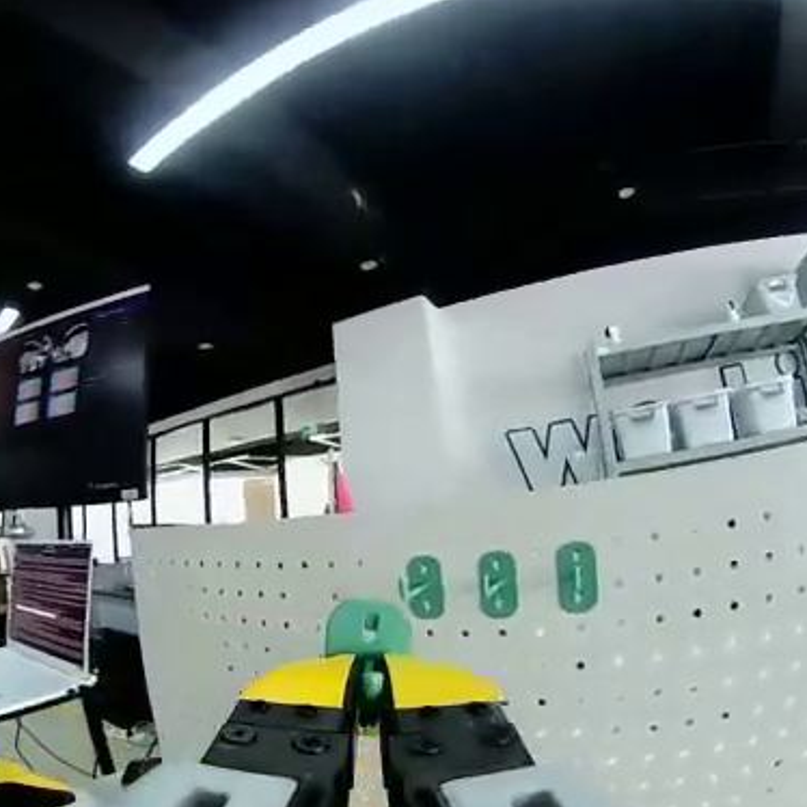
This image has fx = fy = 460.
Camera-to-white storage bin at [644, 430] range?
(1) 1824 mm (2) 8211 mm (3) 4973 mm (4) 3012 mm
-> 1
